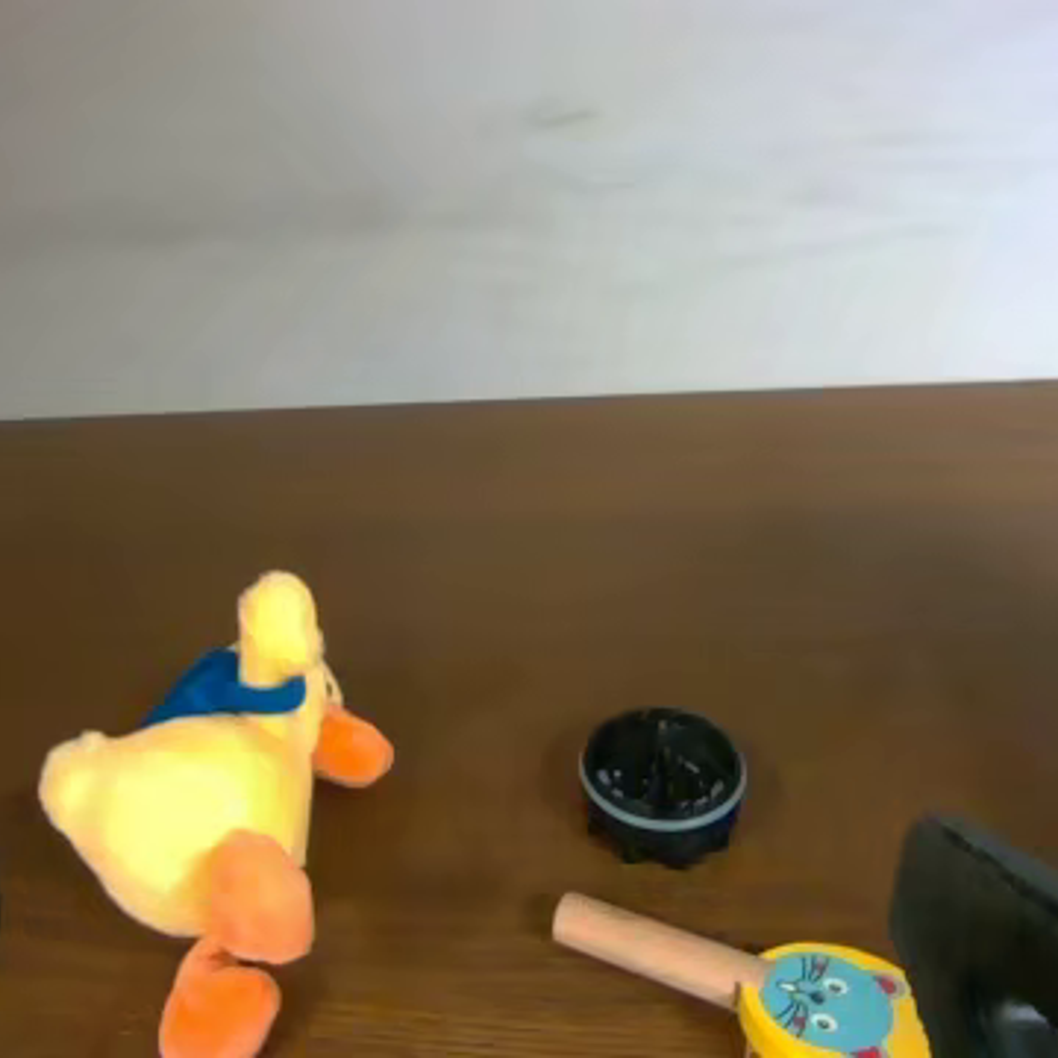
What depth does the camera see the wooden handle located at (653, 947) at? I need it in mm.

262

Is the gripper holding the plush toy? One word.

No

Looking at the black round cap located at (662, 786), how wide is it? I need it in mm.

51

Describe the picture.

A yellow and orange plush toy with a blue scarf, a round black object and a wooden-handled toy with an animal face are on a brown wooden surface in front of a pale background.

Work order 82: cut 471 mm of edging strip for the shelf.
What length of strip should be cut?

471 mm

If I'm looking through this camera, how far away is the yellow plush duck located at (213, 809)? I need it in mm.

268

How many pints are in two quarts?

Four pints

